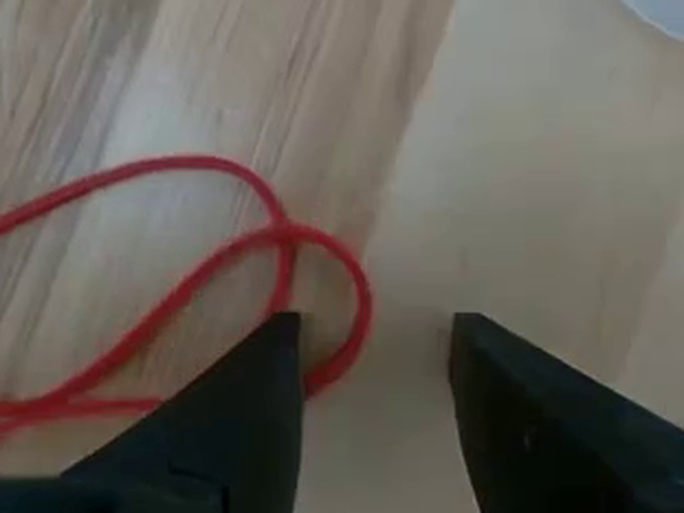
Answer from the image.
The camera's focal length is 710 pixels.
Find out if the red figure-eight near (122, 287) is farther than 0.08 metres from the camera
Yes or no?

Yes.

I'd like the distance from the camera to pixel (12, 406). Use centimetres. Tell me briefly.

The distance between the lens and pixel (12, 406) is 11.0 centimetres.

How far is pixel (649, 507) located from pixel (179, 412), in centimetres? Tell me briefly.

Between pixel (649, 507) and pixel (179, 412), the distance is 4.4 centimetres.

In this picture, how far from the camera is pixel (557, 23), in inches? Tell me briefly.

Measured from the camera, pixel (557, 23) is 4.3 inches away.

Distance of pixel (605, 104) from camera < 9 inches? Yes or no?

Yes.

